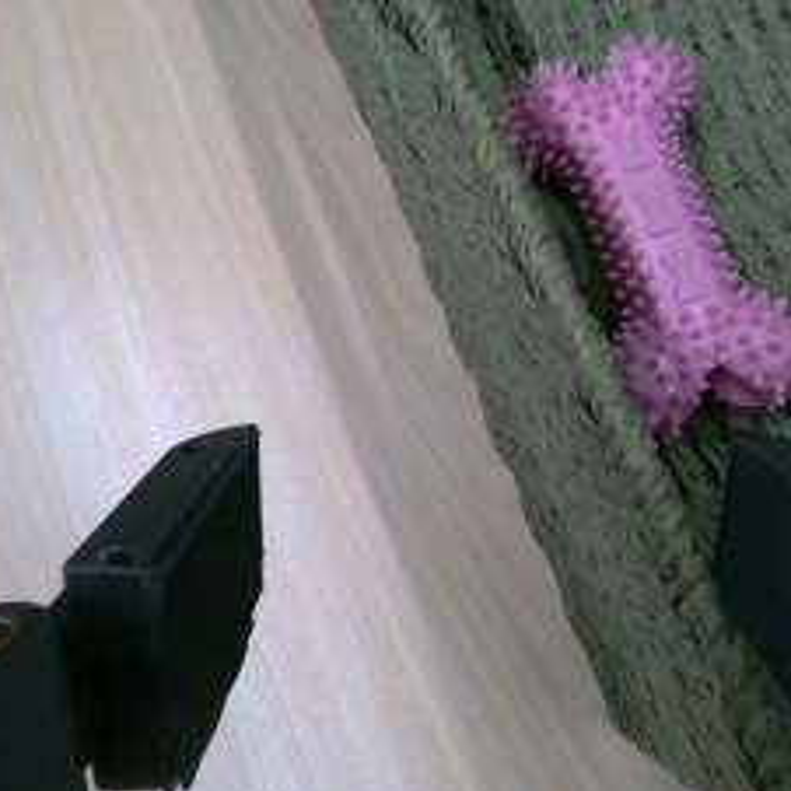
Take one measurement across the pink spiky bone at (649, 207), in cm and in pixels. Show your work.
True size ~ 10.3 cm
Endpoints: (588, 77), (741, 403)
Size in the image = sqrt((741 - 588)**2 + (403 - 77)**2) = 360 px
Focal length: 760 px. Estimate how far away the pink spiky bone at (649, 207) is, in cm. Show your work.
Distance = focal length * true size / size in the image = 760 * 10.3 / 360 = 21.7 cm
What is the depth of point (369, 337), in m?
0.242
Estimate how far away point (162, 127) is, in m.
0.269
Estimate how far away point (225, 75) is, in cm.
27.2
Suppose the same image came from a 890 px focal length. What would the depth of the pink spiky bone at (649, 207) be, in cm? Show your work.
Distance = focal length * true size / size in the image = 890 * 10.3 / 360 = 25.5 cm
